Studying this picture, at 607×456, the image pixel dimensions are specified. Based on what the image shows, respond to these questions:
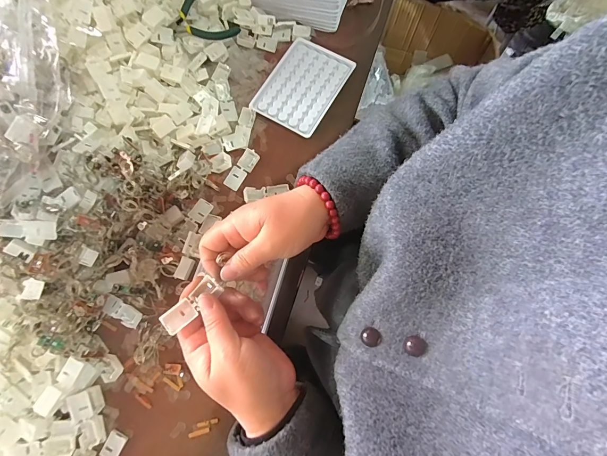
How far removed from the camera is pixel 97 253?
35.5cm

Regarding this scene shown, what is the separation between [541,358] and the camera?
0.163 m

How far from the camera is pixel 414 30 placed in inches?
32.37

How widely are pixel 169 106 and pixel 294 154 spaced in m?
0.168

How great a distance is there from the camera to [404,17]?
80.1 cm

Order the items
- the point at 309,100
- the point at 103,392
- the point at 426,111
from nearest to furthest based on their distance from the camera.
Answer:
the point at 426,111, the point at 103,392, the point at 309,100

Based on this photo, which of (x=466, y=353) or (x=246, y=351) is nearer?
(x=466, y=353)

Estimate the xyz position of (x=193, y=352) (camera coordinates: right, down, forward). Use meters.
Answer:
(-0.089, 0.101, 0.264)

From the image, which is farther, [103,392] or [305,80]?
[305,80]

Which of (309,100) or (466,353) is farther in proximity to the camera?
(309,100)

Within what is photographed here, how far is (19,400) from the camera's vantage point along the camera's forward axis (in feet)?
1.098

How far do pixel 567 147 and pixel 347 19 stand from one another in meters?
0.393

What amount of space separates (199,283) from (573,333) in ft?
0.848

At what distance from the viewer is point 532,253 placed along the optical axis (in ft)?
0.654

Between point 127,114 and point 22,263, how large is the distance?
20.3cm

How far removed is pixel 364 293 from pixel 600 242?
144 millimetres

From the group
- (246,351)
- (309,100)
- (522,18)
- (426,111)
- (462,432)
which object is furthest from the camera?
(522,18)

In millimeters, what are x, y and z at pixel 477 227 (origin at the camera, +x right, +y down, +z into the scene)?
(118, -1, 222)

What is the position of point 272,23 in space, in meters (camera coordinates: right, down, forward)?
(-0.044, -0.285, 0.453)

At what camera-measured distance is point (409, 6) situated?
775mm

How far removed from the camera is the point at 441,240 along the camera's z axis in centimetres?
22.8

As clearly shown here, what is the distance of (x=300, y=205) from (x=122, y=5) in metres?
0.360

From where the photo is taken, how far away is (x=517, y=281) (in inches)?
7.94
